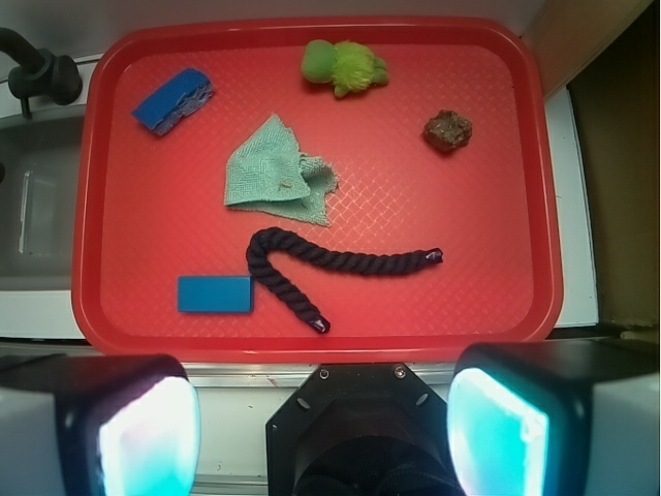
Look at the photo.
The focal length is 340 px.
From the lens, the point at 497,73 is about 303 mm away.
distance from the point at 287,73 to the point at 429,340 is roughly 263 mm
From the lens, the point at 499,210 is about 289 mm away.
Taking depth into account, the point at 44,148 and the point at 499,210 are 425 mm apart.
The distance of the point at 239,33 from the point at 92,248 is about 233 mm.
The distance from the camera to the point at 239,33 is 303 mm.
